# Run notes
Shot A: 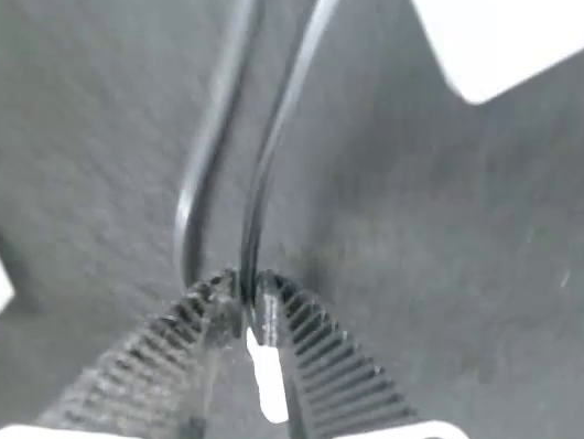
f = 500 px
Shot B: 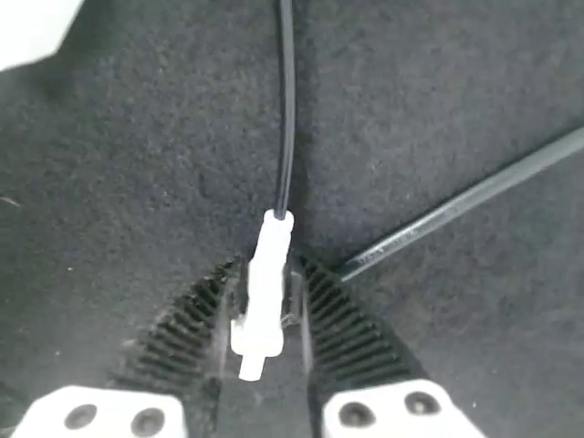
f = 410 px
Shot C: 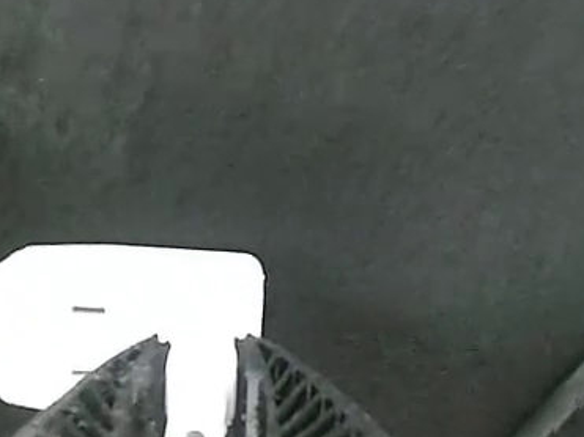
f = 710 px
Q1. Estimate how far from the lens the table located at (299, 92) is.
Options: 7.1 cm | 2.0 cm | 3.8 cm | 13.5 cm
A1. 13.5 cm

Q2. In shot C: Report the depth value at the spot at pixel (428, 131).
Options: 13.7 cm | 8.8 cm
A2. 13.7 cm

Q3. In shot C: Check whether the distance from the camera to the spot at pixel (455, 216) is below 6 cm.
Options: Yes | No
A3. No

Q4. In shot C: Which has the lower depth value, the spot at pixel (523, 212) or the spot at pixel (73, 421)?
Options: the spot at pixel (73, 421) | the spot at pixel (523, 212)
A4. the spot at pixel (73, 421)

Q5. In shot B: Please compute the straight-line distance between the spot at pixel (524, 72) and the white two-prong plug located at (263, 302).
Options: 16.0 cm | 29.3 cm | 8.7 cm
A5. 8.7 cm

